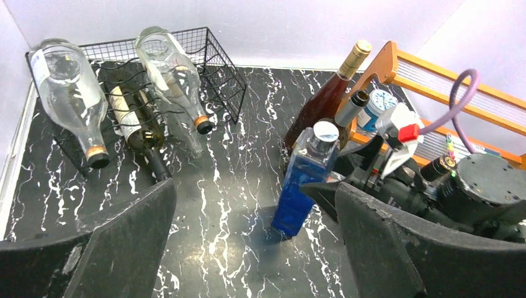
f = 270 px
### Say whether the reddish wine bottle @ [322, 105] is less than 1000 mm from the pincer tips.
yep

